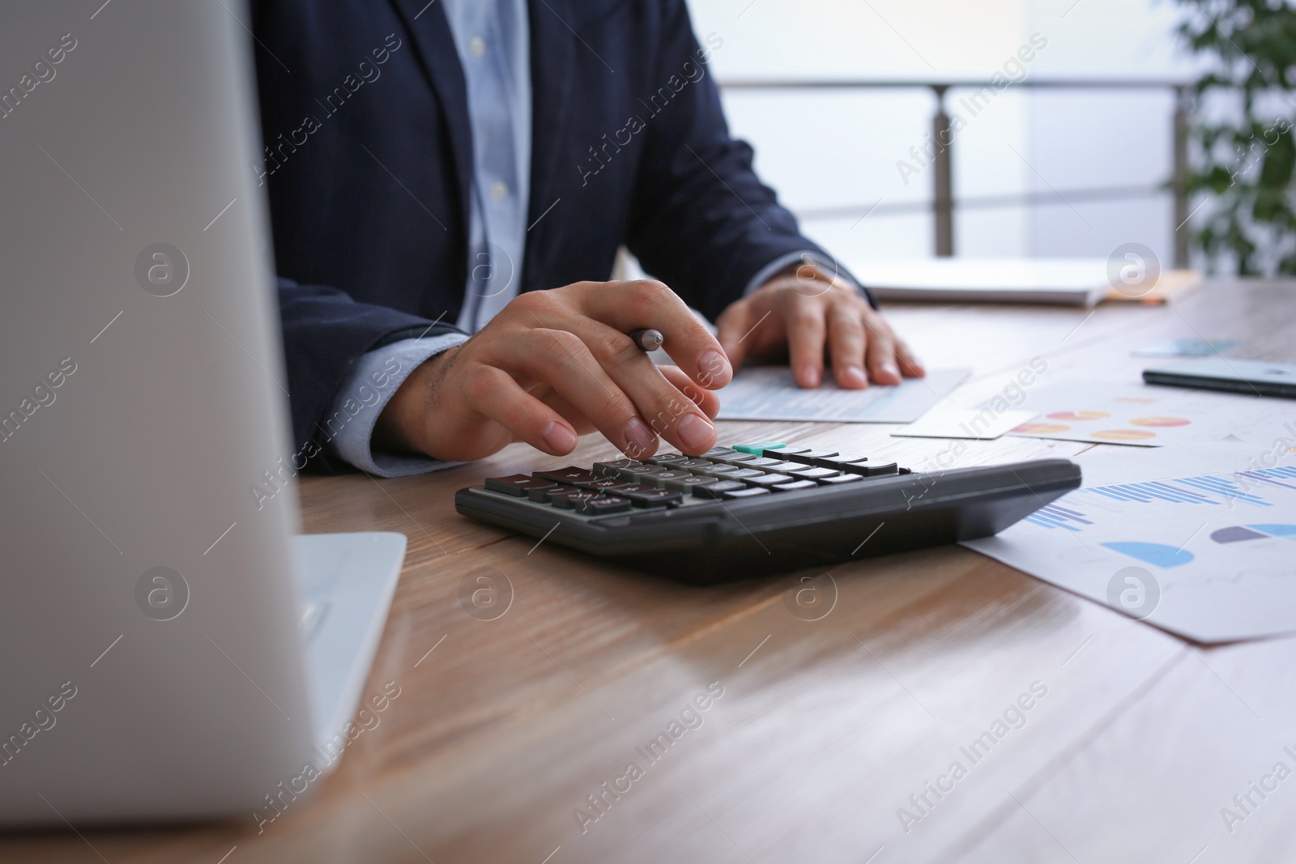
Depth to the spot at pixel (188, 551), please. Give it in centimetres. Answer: 29.6 centimeters
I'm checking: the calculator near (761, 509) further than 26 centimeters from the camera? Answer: yes
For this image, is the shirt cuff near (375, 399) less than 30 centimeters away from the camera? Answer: no
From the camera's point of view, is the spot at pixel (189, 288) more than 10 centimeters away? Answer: yes
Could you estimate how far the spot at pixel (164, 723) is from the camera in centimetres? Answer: 30.1 centimeters
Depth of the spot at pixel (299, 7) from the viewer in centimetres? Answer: 77.6 centimeters
